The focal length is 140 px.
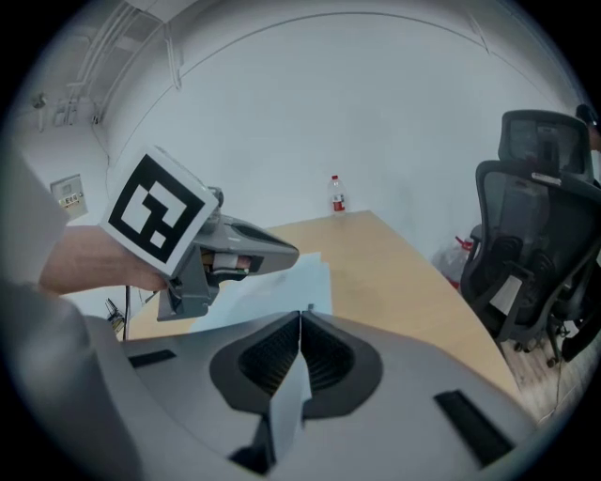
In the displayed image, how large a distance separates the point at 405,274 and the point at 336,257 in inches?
7.73

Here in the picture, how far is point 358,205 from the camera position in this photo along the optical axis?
0.80 meters

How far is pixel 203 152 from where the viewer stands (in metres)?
0.76

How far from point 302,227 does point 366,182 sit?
0.45 m

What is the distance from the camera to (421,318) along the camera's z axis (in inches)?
7.18

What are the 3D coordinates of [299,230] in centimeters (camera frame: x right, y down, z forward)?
(-1.8, -4.8, 72.9)

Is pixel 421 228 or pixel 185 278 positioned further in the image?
pixel 421 228

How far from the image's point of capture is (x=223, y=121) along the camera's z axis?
665 millimetres

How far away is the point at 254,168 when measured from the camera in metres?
0.78

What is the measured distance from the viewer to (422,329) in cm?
16.6

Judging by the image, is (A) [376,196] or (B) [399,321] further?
(A) [376,196]

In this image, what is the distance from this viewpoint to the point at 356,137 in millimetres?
643

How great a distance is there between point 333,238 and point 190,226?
51.9cm

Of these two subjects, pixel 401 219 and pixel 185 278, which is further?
pixel 401 219

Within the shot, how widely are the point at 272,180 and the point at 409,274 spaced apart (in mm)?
805

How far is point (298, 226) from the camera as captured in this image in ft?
2.58

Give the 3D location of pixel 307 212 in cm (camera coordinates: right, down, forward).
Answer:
(3.0, -16.8, 86.0)

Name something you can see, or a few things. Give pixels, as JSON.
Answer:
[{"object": "pale blue sheet", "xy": [282, 282]}]
